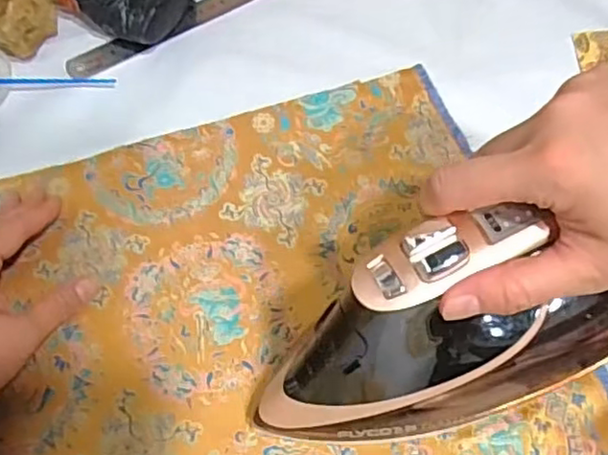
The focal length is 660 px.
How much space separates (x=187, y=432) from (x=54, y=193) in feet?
0.642

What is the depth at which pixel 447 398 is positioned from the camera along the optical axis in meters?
0.335

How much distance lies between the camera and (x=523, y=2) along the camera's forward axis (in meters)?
0.538

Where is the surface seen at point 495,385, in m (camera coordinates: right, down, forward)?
(0.097, 0.080, 0.334)

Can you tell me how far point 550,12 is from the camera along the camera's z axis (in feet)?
1.737

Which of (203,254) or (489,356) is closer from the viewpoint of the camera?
(489,356)

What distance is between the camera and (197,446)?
1.197ft

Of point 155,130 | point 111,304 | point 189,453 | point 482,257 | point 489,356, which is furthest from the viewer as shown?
point 155,130

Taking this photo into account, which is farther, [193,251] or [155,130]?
[155,130]

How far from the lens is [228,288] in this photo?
41.6cm

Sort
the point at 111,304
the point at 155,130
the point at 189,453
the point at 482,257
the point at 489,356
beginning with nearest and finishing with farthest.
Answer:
the point at 482,257 < the point at 489,356 < the point at 189,453 < the point at 111,304 < the point at 155,130

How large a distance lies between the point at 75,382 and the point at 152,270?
84 mm

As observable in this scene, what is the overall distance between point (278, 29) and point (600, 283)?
35.5 centimetres

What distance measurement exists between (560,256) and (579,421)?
148 millimetres

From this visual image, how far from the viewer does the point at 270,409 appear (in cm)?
35.5

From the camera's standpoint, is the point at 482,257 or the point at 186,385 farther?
the point at 186,385

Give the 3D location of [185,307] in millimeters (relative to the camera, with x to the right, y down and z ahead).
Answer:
(-74, 50, 409)

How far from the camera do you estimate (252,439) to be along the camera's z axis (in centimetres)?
36.6

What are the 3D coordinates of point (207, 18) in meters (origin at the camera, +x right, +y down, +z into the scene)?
(-0.079, -0.170, 0.544)

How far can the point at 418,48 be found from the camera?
0.518 metres

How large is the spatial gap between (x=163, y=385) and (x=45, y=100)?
0.810 feet

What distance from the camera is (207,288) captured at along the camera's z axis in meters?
0.416

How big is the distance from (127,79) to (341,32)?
0.172 m
